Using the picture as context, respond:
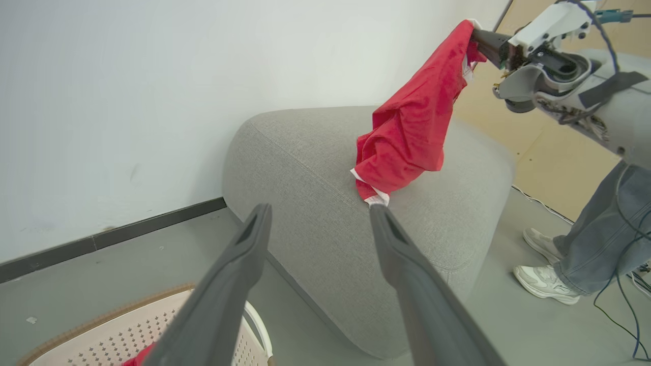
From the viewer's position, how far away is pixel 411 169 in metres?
0.37

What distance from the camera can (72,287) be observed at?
452 millimetres

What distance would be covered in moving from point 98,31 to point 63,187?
282 millimetres

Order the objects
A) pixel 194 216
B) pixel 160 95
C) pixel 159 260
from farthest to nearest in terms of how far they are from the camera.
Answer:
pixel 194 216, pixel 159 260, pixel 160 95

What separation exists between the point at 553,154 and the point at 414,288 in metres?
2.05

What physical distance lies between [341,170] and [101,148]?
43.2cm

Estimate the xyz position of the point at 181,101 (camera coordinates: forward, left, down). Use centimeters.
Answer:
(48.7, 28.3, -15.0)

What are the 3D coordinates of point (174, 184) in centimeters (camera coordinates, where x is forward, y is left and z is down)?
(59.0, 35.8, 1.7)

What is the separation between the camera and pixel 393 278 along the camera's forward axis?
0.08m

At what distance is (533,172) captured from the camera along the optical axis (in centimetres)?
162.6

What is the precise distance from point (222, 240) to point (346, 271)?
392mm

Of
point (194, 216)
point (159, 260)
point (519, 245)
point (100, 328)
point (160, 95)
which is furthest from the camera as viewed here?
point (519, 245)

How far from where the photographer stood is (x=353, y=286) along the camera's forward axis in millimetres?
404

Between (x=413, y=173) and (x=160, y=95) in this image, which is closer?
(x=413, y=173)

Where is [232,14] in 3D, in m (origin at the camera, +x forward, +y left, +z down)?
(0.455, 0.172, -0.304)

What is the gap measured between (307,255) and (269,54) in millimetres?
443

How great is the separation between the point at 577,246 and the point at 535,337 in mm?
303

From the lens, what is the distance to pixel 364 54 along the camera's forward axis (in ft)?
2.58

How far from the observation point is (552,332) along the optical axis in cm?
75.9

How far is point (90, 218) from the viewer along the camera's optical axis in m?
0.49

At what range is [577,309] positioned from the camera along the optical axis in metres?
0.89

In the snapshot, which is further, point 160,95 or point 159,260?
point 159,260
